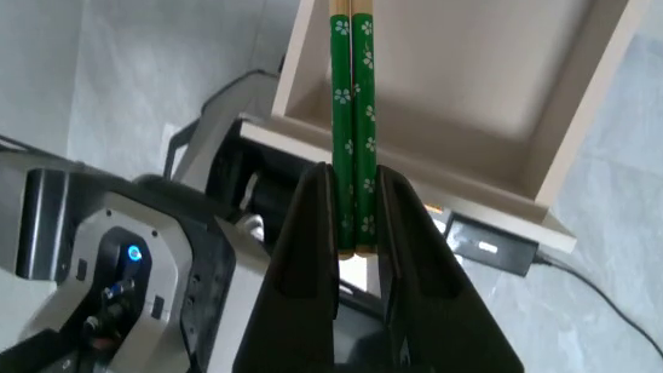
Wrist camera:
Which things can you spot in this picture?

chopsticks, gripper fingers, an open drawer, robot parts, a cable, a tiled floor

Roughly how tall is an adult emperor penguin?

An adult emperor penguin stands about 1.1 to 1.2 metres tall.

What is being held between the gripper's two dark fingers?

a pair of chopsticks

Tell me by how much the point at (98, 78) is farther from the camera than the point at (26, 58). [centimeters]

17.2

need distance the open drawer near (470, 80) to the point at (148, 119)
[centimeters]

98.5

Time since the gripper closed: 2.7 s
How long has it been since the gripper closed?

It has been 2.7 seconds since the gripper closed.

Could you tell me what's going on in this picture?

A robot gripper is holding a pair of green flower-patterned chopsticks above an empty, pale open drawer, with more robotic equipment to the left.

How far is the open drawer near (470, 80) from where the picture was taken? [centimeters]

56.2

